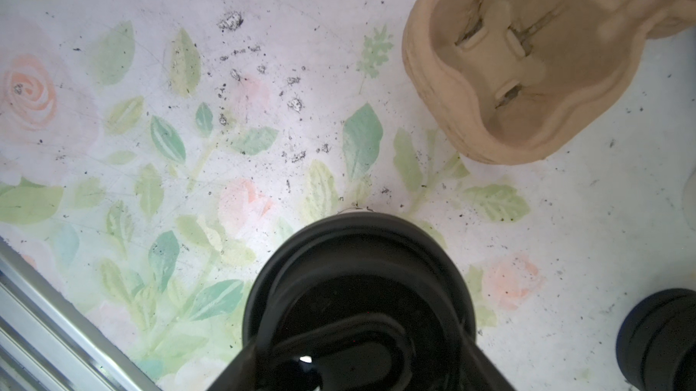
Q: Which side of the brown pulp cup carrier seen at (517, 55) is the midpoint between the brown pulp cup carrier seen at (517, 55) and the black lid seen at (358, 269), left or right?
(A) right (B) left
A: B
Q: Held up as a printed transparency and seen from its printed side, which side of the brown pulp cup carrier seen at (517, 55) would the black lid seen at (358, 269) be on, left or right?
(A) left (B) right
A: A
